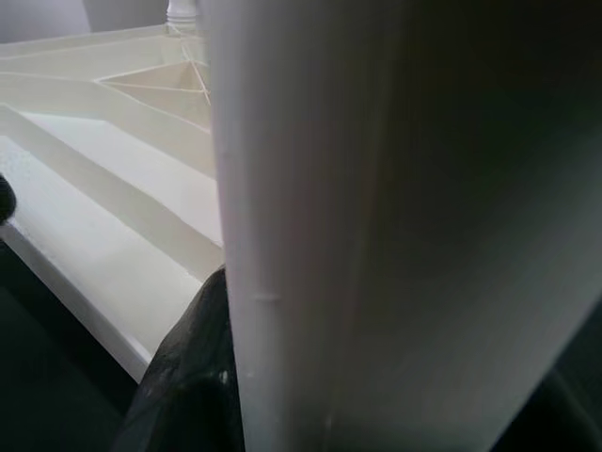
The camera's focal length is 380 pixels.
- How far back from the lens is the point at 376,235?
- 5 centimeters.
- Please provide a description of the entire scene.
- A smooth, pale grey object dominates the view and is out of focus, becoming darker toward the upper right. Behind it on the left is an off-white structure with ridges and recessed panels. Dark shapes appear along the bottom and at the left edge, and a plain grey background is visible at the upper left.
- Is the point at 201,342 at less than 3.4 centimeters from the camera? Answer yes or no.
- No.
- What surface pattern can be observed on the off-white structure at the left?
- It has raised ridges separating flat, recessed sections.
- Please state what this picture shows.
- The picture shows a close, blurred pale grey object in front of an off-white structure with raised ridges, with dark areas around them.
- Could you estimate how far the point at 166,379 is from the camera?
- 6 centimeters.
